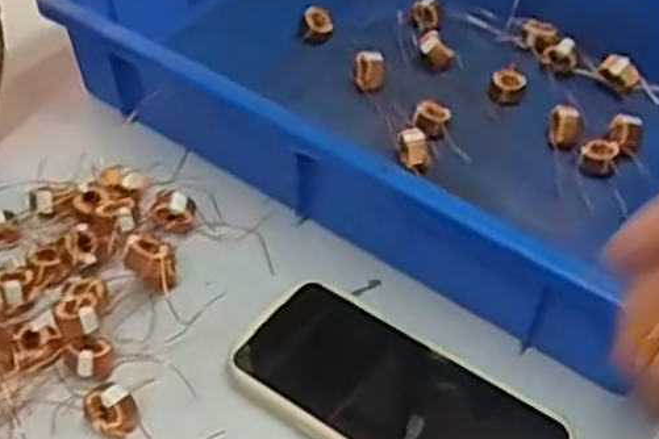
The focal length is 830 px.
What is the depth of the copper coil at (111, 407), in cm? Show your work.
Endpoints: (83, 411), (138, 411)
True span ≈ 2.7 cm
Span in the image = 138 - 83 = 55 px
Depth = focal length · true span / span in the image = 830 · 2.7 / 55 = 40.7 cm
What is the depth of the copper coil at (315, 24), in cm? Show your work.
Endpoints: (317, 5), (317, 43)
True span ≈ 2.7 cm
Span in the image = 43 - 5 = 38 px
Depth = focal length · true span / span in the image = 830 · 2.7 / 38 = 59.0 cm
